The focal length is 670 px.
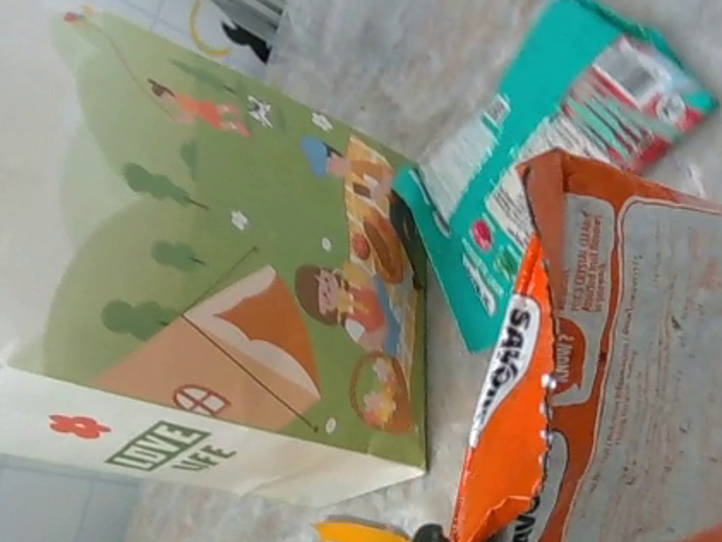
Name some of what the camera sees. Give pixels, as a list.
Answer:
- orange packet (673, 366)

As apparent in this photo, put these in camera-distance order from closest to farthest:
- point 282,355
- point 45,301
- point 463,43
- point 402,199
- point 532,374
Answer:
point 532,374 < point 45,301 < point 282,355 < point 402,199 < point 463,43

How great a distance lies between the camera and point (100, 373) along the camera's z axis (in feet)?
0.87

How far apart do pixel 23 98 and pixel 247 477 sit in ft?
0.68

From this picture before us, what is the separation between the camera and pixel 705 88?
0.931ft

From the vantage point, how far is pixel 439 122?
45.9cm

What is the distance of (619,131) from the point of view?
28.8cm

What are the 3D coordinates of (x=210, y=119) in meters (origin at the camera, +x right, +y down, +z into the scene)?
(-0.071, -0.072, 0.338)

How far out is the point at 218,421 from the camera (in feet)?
0.96

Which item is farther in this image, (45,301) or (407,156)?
(407,156)

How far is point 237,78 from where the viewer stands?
0.38 meters

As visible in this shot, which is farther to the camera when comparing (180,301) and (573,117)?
(573,117)

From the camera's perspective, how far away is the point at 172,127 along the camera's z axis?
0.32 metres

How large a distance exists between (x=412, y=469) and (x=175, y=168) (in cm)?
18.5

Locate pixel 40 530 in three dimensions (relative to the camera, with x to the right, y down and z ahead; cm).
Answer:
(-32.7, 26.7, 70.7)

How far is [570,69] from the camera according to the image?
315 millimetres

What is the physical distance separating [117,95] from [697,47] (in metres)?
0.26

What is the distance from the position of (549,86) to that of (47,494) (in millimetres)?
653
